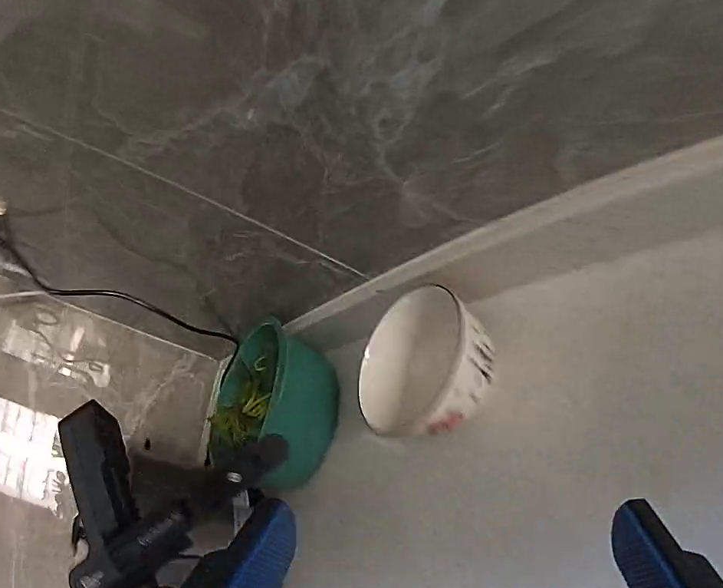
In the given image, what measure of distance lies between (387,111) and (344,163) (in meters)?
0.050

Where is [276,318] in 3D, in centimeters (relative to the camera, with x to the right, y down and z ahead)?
(-9.4, 2.5, 51.4)

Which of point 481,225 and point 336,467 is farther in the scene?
point 336,467

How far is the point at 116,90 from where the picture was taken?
251mm

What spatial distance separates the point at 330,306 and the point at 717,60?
38.2cm

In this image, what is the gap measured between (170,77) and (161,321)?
42.8 cm

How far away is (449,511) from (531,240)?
20.0cm

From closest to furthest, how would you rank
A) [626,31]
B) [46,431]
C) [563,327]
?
[626,31]
[563,327]
[46,431]

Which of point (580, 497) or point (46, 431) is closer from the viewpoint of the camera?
point (580, 497)

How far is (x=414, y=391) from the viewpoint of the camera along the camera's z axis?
15.25 inches

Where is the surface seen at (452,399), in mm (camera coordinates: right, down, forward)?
(59, 69, 298)

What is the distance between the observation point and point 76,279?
525mm

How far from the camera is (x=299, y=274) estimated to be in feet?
1.370

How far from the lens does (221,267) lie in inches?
16.83

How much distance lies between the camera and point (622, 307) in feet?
0.852

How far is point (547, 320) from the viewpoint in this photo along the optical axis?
0.306m

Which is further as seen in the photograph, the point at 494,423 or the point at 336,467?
the point at 336,467

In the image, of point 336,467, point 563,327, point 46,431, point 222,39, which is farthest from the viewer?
point 46,431

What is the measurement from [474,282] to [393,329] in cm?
7.9

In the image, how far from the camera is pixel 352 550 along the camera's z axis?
15.10 inches

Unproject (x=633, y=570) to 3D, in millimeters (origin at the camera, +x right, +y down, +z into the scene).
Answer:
(59, 60, 78)

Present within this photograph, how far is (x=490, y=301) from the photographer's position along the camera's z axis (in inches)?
14.09

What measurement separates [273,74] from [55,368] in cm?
59.4
